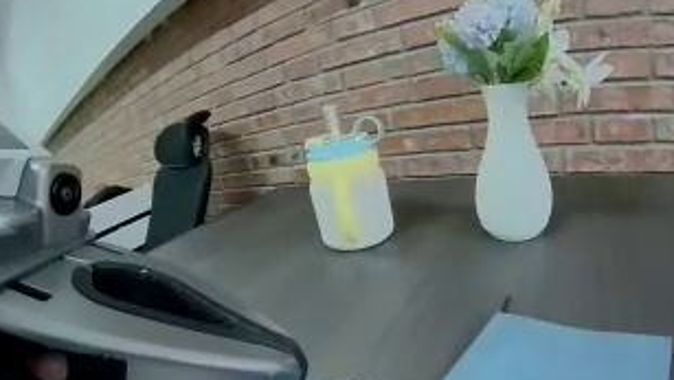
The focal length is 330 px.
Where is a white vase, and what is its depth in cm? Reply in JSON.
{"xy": [512, 179], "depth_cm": 39.6}
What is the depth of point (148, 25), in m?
0.994
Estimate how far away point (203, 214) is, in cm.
86.3
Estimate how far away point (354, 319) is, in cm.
35.0
